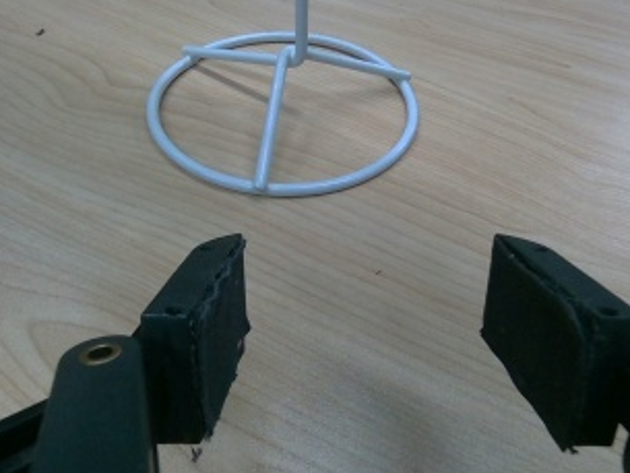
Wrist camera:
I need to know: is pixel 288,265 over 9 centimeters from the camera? yes
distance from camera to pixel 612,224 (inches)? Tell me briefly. The distance from the camera to pixel 612,224 is 7.3 inches.
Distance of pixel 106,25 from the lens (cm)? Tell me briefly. From the viewpoint of this photo, pixel 106,25 is 27.9 centimeters away.
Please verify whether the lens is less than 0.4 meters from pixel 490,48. yes
